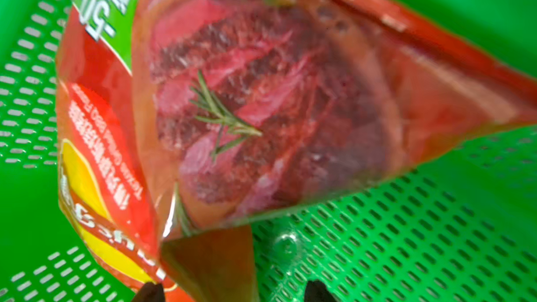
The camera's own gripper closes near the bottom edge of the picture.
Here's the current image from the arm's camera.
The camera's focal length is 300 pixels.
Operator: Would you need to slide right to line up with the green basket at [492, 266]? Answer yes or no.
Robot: yes
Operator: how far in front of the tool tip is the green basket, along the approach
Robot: 50mm
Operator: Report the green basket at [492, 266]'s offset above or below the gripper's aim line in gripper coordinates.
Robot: 46mm down
